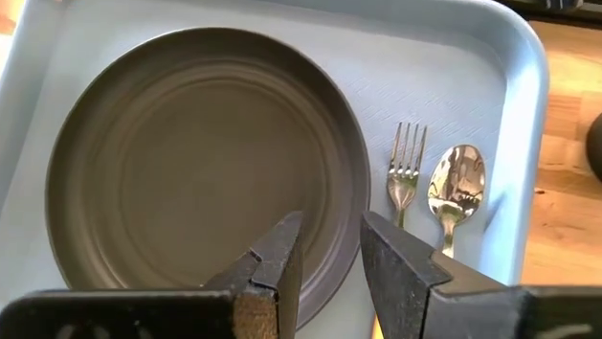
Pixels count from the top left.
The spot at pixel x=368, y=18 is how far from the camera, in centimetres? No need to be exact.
27 centimetres.
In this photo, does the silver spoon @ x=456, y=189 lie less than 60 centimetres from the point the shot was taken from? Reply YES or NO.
YES.
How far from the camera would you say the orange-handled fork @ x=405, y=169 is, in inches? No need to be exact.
10 inches.
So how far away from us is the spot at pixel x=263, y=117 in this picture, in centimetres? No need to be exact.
27 centimetres.
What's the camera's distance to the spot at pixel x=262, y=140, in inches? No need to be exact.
10 inches.
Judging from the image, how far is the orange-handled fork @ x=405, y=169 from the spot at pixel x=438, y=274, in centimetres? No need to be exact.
20 centimetres.
